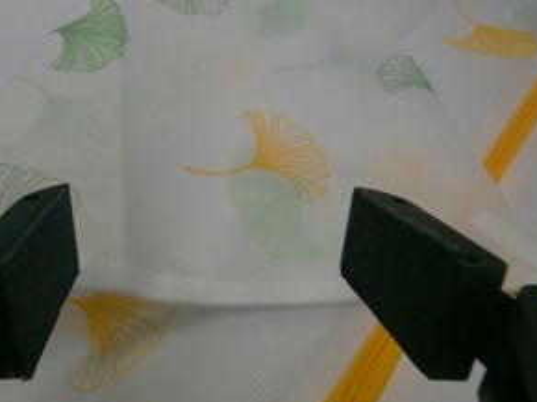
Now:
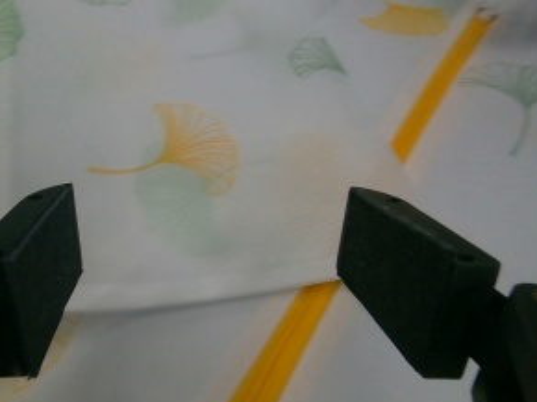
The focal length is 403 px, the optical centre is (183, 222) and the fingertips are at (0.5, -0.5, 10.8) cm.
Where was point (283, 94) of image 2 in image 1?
[372, 108]
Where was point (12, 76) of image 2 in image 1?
[120, 76]
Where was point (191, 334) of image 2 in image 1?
[285, 334]
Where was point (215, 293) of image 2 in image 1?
[309, 297]
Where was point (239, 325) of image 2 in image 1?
[333, 329]
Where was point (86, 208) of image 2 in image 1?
[183, 206]
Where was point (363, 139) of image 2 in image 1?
[454, 157]
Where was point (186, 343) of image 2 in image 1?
[280, 342]
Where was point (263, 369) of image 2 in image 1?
[359, 374]
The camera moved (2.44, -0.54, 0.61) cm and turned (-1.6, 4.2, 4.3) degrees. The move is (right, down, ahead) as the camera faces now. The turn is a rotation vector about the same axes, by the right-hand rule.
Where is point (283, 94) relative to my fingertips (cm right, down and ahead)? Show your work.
Same point in image 1: (372, 108)
Lens distortion: small
With the camera's turn undone = (372, 108) rotated by (1.6, -4.2, -4.3) degrees = (329, 87)
Parallax in x = 329 - 283 = 46 px
Pixels from centre = 329 - 183 = 146 px
Depth = (focal length * move right - pixels from centre * move ahead) / parallax = (403 * 2.44 - 146 * 0.61) / 46 = (983.32 - 89.06) / 46 = 894.26 / 46 = 19.4 cm
Right of the camera = (x - centre x) * depth / focal length = (283 - 183) * 19.4 / 403 = 4.8 cm
Down from the camera = (y - centre y) * depth / focal length = (94 - 222) * 19.4 / 403 = -6.2 cm
From the fingertips = (right, down, depth) - fingertips = (4.8, -6.2, 19.4) - (0.5, -0.5, 10.8) = (4.3, -5.7, 8.6) cm
If I closed now, would that point be between the fingertips? no
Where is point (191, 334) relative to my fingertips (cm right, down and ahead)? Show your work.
Same point in image 1: (285, 334)
Lens distortion: small
With the camera's turn undone = (285, 334) rotated by (1.6, -4.2, -4.3) degrees = (261, 314)
Parallax in x = 261 - 191 = 70 px
Pixels from centre = 261 - 183 = 78 px
Depth = (focal length * move right - pixels from centre * move ahead) / parallax = (403 * 2.44 - 78 * 0.61) / 70 = (983.32 - 47.58) / 70 = 935.74 / 70 = 13.4 cm
Right of the camera = (x - centre x) * depth / focal length = (191 - 183) * 13.4 / 403 = 0.3 cm
Down from the camera = (y - centre y) * depth / focal length = (334 - 222) * 13.4 / 403 = 3.7 cm
From the fingertips = (right, down, depth) - fingertips = (0.3, 3.7, 13.4) - (0.5, -0.5, 10.8) = (-0.2, 4.2, 2.6) cm
If I closed now, would that point be between the fingertips? no
